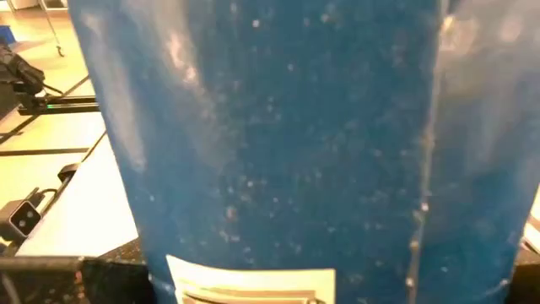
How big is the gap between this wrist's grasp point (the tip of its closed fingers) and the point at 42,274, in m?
0.09

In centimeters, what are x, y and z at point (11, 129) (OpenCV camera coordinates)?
(-225.0, -19.9, 233.3)

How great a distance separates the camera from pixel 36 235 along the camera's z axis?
0.41 meters

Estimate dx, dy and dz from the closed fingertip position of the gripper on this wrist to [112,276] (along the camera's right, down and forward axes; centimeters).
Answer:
(-3.6, 0.1, -6.7)

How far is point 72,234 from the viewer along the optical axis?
41.4cm

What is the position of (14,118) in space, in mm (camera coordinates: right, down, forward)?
(-2381, -315, 2501)

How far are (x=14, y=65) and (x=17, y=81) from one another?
0.04 m

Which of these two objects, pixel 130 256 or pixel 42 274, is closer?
pixel 42 274

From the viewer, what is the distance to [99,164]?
1.833 ft

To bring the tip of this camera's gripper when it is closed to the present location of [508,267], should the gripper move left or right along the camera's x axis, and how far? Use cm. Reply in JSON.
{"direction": "right", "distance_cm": 3.4}

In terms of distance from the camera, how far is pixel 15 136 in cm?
223.9

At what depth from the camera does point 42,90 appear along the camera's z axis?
2.407 ft

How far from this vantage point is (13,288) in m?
0.04

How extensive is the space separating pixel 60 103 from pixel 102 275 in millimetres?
927

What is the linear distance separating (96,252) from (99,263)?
43.6cm

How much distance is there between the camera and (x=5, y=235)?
39.5 centimetres

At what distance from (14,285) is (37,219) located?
0.53 metres

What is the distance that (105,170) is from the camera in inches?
21.39

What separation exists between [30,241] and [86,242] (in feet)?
0.28

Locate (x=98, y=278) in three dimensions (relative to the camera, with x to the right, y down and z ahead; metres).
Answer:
(-0.025, 0.018, 0.038)

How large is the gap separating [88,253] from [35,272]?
1.445 ft

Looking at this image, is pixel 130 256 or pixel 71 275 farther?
pixel 130 256

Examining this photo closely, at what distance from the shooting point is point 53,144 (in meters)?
2.13
